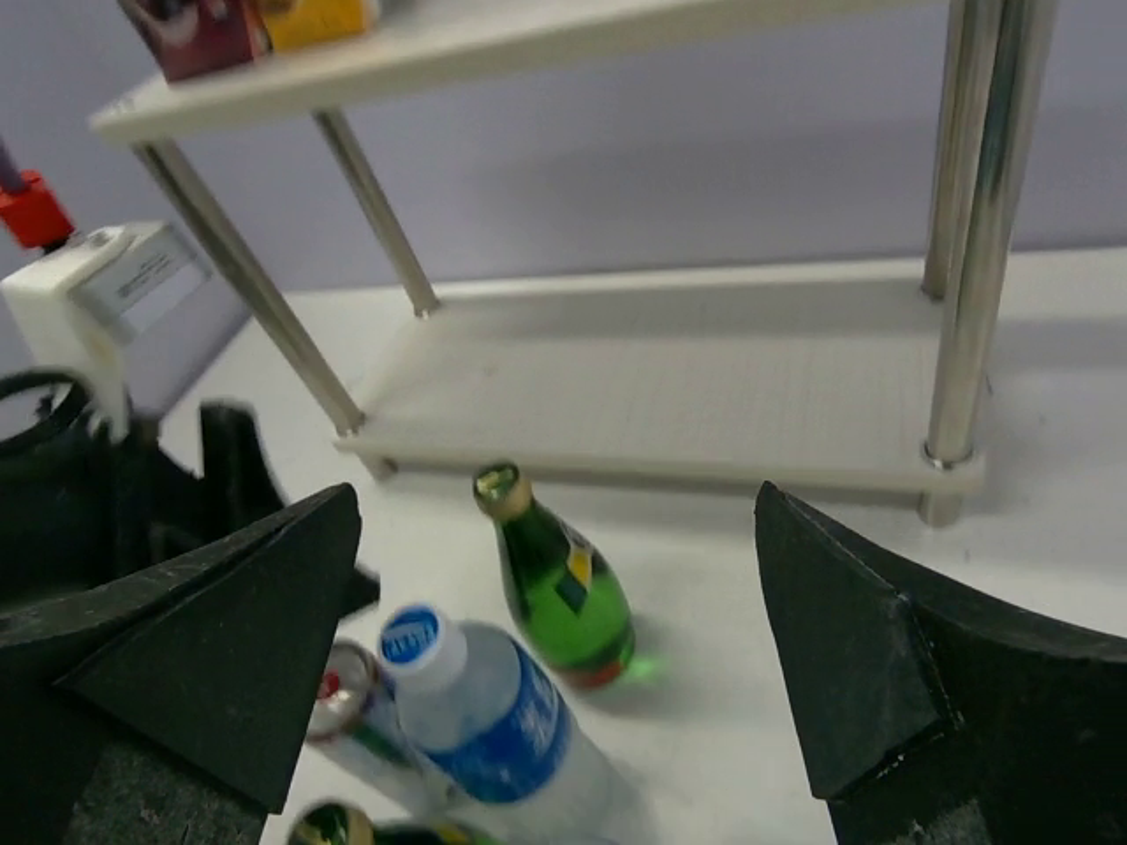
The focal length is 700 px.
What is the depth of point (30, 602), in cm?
22.2
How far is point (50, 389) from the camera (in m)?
0.238
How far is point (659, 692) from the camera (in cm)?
43.7
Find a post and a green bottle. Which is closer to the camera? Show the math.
Post: pixel (162, 157), depth ≈ 42.3 cm
Green bottle: pixel (566, 597), depth ≈ 38.0 cm
Comparison: 38.0 < 42.3
Closer: green bottle
